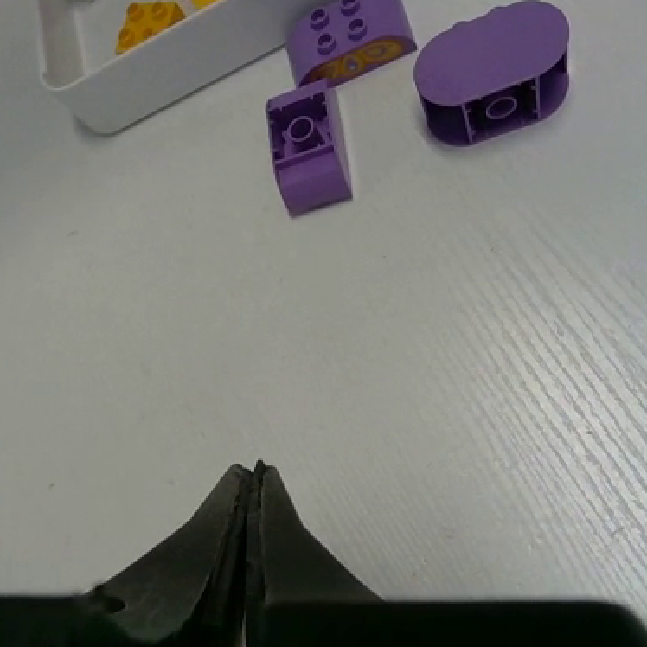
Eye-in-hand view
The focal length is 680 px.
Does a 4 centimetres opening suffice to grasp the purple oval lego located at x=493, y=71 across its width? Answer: No
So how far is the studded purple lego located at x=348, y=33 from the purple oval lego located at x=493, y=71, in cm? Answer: Estimated: 8.0 centimetres.
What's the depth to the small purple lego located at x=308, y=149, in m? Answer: Its depth is about 0.312 metres.
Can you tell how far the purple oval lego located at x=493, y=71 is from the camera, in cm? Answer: I'd estimate 27.8 centimetres.
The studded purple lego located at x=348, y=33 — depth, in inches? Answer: 12.6 inches.
